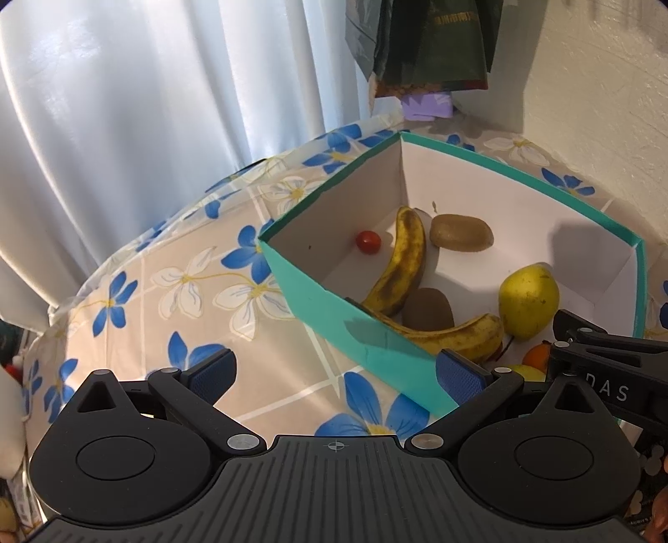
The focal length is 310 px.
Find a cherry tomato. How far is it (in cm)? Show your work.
Pixel: (368, 241)
Edges: (358, 233), (379, 251)
Apparent span = sqrt((379 - 358)^2 + (251 - 233)^2) = 28 px
True span: about 3.0 cm
Distance from the camera = focal length * true span / apparent span = 310 * 3.0 / 28 = 33.2 cm
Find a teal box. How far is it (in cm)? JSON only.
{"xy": [358, 329], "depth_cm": 21.0}
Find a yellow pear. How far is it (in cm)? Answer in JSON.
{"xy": [528, 299], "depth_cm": 23.2}
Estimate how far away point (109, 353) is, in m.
0.32
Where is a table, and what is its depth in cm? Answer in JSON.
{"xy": [175, 292], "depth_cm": 36.9}
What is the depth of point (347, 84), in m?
0.53
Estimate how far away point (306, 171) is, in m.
0.47
